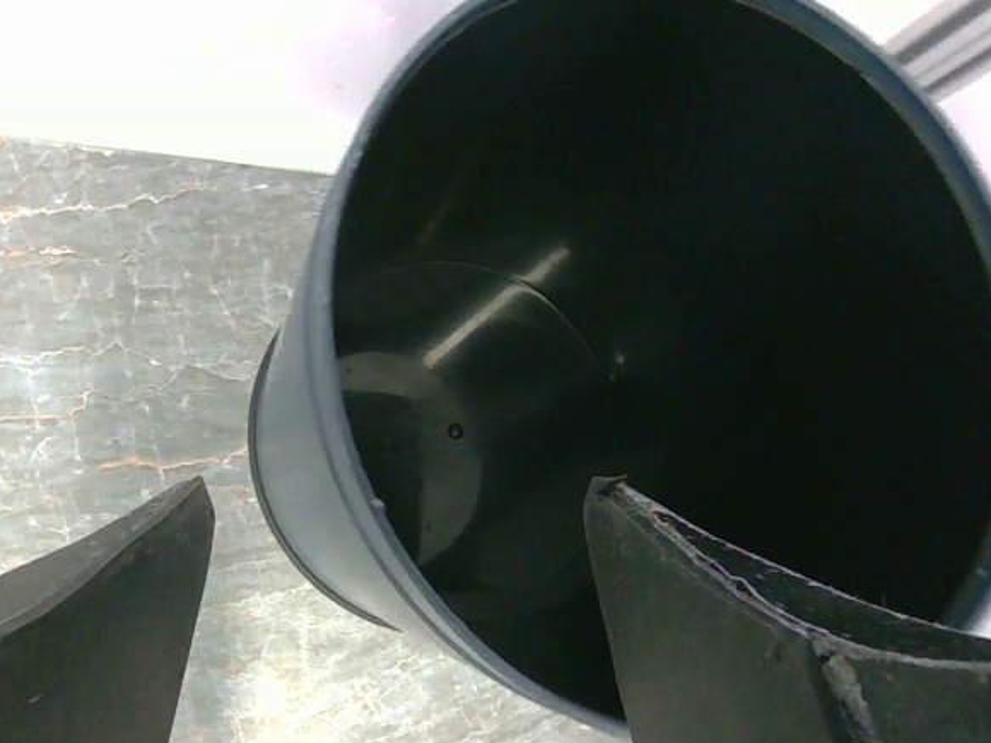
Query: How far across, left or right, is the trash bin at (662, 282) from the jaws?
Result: right 12.0 cm
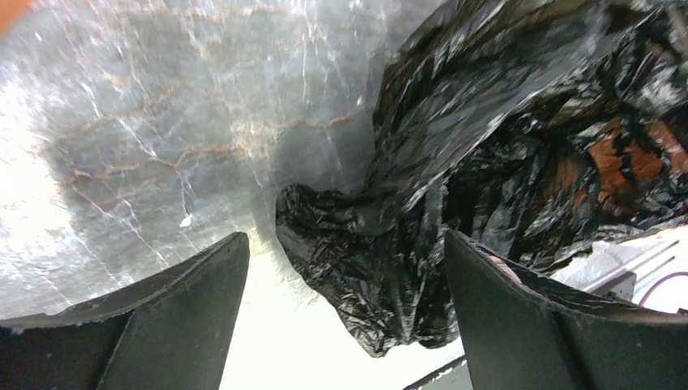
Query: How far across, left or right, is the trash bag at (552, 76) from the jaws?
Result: right 7.6 cm
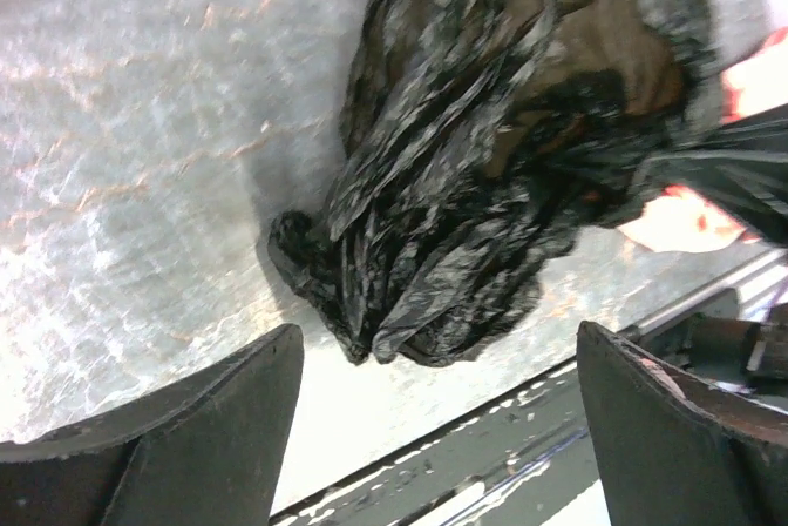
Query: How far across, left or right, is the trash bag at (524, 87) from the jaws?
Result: right 3.9 cm
